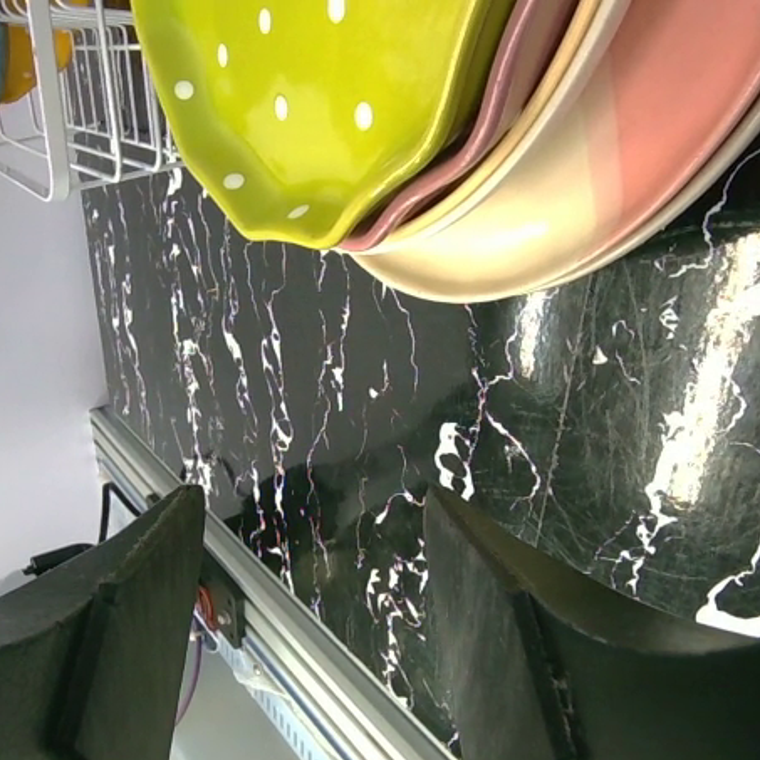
Say how far the tool tip is from the green plate at <307, 108>.
(a) 260 millimetres (b) 120 millimetres
b
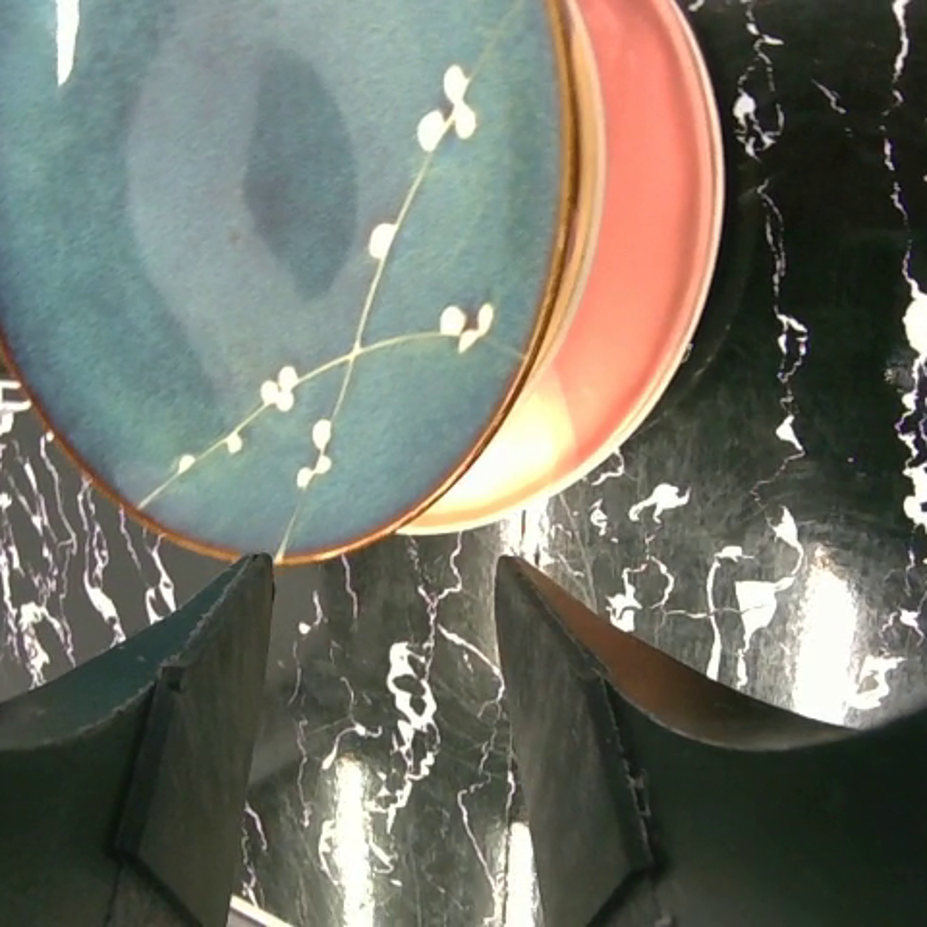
Say how far the tool tip is from the pink plate at <617, 362>.
(a) 187 millimetres (b) 117 millimetres
b
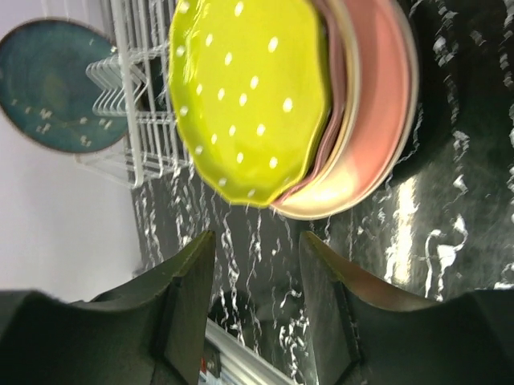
Say how far the tool tip is from the yellow-green plate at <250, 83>.
(a) 424 millimetres (b) 148 millimetres (c) 250 millimetres
b
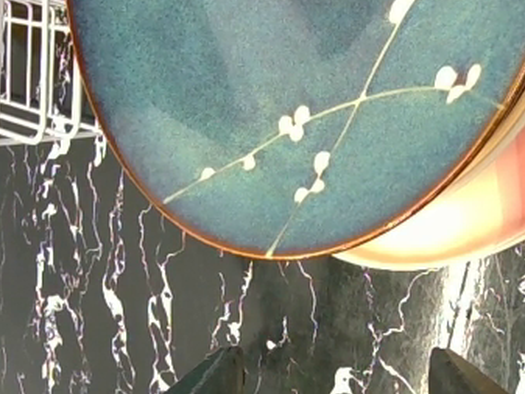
Say how far the tool tip is from the teal plate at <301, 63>.
(a) 80 millimetres (b) 34 millimetres (c) 124 millimetres (d) 52 millimetres
c
